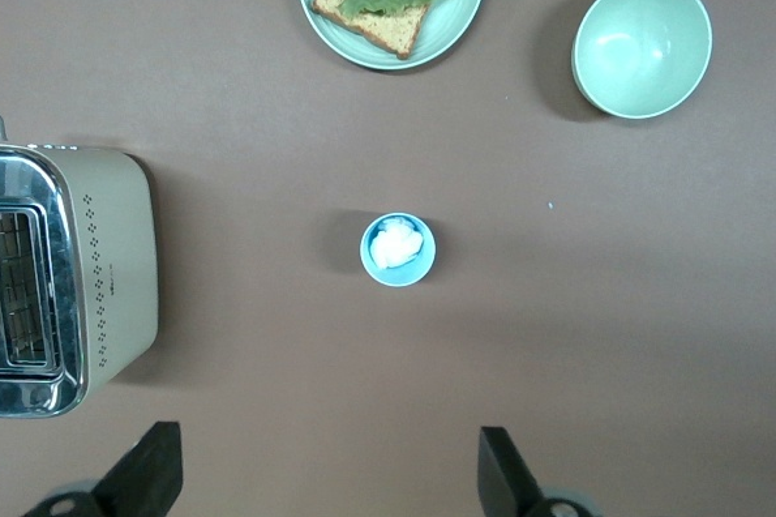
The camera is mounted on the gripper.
1. Which side of centre, left or right, is the only one the toaster is present in?
left
2. Working left-to-right across the frame, which of the sky-blue cup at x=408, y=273 and the toaster gets handled last, the sky-blue cup or the toaster?
the sky-blue cup
